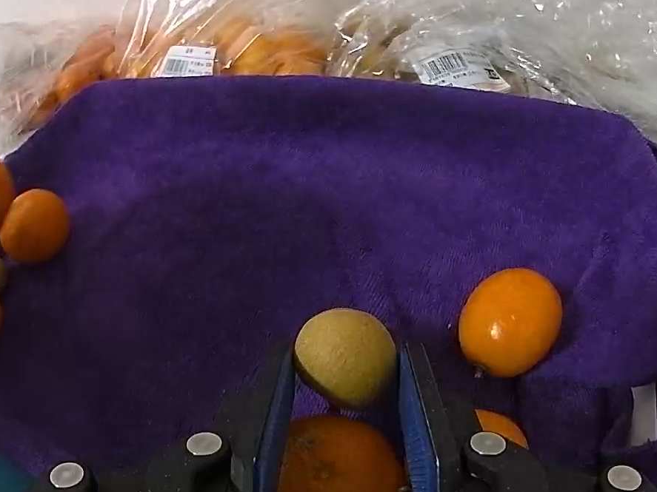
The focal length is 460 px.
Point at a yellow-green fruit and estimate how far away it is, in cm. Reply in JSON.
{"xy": [345, 356], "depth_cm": 10.9}
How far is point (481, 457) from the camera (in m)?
0.075
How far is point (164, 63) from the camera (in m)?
0.289
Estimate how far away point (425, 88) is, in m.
0.207
